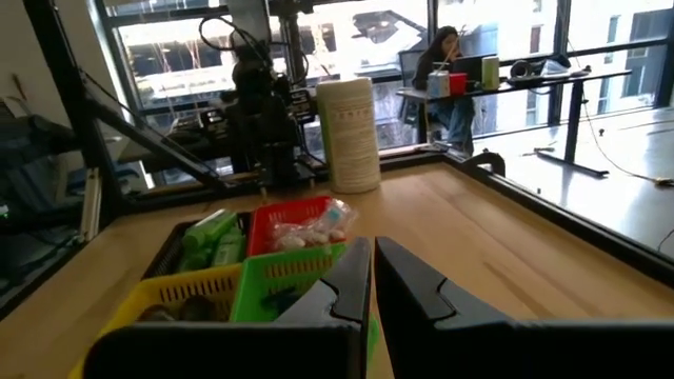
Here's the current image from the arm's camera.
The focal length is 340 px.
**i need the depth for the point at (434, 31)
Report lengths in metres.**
3.46 meters

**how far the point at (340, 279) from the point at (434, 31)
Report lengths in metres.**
3.87 meters

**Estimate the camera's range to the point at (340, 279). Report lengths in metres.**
0.07 meters

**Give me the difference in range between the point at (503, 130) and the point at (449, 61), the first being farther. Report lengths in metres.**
1.08 meters

